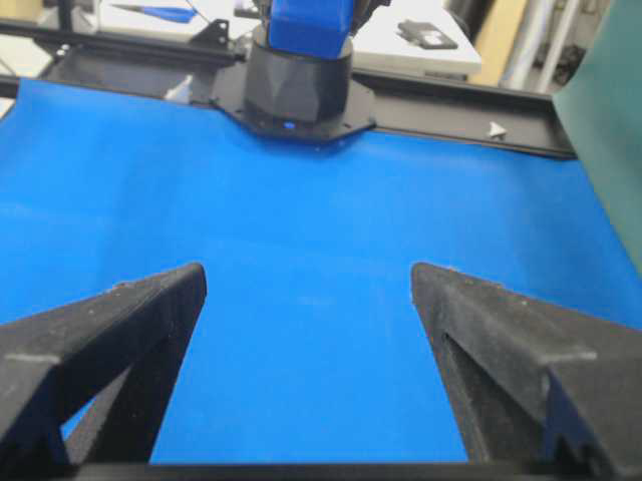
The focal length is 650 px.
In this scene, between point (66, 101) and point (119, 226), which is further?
point (66, 101)

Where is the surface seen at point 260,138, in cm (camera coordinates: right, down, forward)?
(-6.6, -12.7, 75.3)

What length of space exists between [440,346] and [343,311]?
419 millimetres

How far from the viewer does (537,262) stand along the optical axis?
65.0 centimetres

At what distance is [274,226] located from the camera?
0.630 meters

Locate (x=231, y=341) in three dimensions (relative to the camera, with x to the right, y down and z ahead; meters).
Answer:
(-0.067, 0.072, 0.507)

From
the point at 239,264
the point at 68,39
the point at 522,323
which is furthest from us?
the point at 68,39

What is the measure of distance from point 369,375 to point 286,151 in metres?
0.323

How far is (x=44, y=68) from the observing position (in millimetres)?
821

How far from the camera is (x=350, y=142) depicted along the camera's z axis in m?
0.779

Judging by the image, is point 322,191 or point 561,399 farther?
point 322,191

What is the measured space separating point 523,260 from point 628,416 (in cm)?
59.5

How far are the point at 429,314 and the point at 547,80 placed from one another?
2.497 meters

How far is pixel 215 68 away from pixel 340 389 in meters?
0.555

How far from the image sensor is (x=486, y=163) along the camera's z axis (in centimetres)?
78.8

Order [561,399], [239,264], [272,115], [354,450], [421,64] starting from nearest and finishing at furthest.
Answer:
1. [561,399]
2. [354,450]
3. [239,264]
4. [272,115]
5. [421,64]

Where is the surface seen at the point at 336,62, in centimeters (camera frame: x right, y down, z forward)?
(2.2, -21.4, 74.9)

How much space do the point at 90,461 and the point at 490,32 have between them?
2.645 meters

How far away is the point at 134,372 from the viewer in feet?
0.417

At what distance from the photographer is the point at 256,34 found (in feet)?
2.491

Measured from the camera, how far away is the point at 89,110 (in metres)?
0.735

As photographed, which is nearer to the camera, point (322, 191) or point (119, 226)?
point (119, 226)

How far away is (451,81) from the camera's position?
3.065 ft
